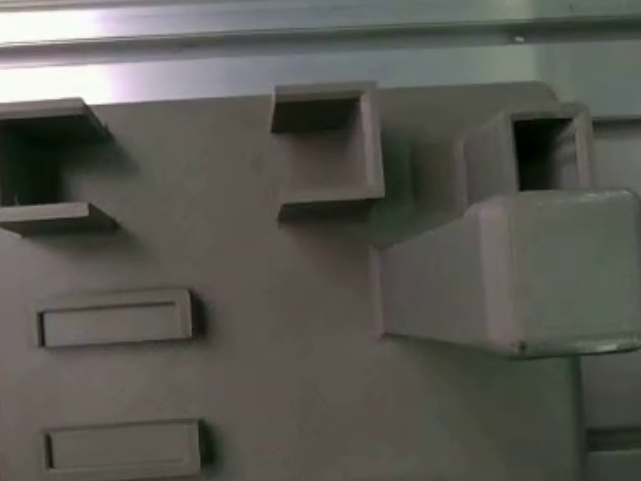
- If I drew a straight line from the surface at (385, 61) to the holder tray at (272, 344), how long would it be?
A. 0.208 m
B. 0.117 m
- B
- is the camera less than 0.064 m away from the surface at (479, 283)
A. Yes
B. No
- B
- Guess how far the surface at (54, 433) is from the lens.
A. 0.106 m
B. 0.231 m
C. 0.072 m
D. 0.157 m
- B
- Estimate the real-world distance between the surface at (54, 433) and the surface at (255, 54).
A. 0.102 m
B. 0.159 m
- B
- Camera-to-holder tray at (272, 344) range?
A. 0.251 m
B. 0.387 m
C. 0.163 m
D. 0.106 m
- A
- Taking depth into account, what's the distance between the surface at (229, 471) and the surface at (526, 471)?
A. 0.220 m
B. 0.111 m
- B
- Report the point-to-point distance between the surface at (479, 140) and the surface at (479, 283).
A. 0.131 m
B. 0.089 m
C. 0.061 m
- A
